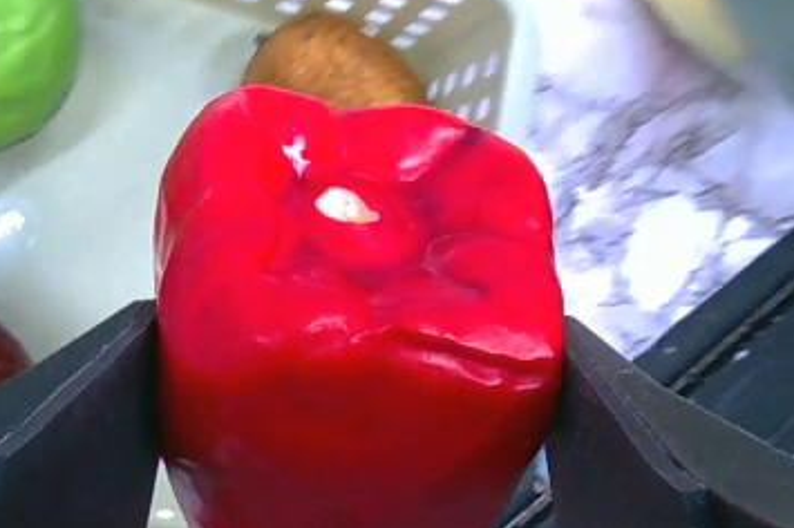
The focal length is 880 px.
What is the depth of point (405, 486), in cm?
12.8
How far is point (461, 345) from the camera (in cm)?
11.8
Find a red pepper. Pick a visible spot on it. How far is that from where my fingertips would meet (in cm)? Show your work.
Where the fingertips would meet: at (350, 338), depth ≈ 14.9 cm
Red pepper: at (350, 330), depth ≈ 11.5 cm
Ahead = object depth - fingertip depth = 11.5 - 14.9 = -3.4 cm
Right of the fingertips ≈ 0.1 cm
Down from the fingertips ≈ -0.5 cm
Total distance = sqrt(ahead^2 + right^2 + down^2) = sqrt((-3.4)^2 + 0.1^2 + (-0.5)^2) = 3.4 cm
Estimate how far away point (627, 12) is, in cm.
38.6
